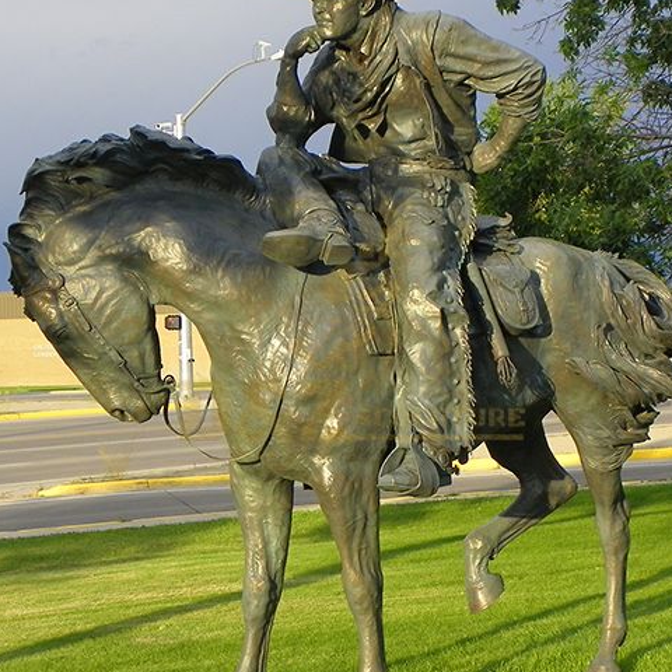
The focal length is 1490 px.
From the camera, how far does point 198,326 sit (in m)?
6.37

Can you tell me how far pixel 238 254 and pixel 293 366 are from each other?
54 centimetres

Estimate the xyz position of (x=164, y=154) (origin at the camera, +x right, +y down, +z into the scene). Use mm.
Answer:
(-720, -762, 6272)

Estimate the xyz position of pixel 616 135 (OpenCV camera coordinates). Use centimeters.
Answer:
(220, -157, 1164)

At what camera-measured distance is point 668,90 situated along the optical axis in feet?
38.3

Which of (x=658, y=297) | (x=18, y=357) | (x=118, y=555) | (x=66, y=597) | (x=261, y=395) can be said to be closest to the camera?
(x=261, y=395)

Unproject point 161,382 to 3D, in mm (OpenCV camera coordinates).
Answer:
(-759, 204, 6511)

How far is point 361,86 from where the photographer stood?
269 inches

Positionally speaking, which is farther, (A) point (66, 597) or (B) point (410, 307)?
(A) point (66, 597)

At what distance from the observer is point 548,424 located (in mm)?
27753

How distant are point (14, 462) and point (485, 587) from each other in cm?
1779

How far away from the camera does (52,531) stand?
632 inches

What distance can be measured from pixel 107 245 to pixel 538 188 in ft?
20.0

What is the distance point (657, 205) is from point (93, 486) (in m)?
10.7

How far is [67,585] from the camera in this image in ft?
38.6

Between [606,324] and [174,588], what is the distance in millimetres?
4939

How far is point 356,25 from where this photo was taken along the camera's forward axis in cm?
666

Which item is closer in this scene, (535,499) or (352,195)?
(352,195)

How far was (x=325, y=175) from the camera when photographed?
657 centimetres

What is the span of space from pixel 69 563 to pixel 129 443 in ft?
46.8

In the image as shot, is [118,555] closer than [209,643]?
No

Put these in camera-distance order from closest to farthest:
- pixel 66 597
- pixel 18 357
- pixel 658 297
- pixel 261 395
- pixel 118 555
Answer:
pixel 261 395 → pixel 658 297 → pixel 66 597 → pixel 118 555 → pixel 18 357

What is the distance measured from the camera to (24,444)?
2831 centimetres
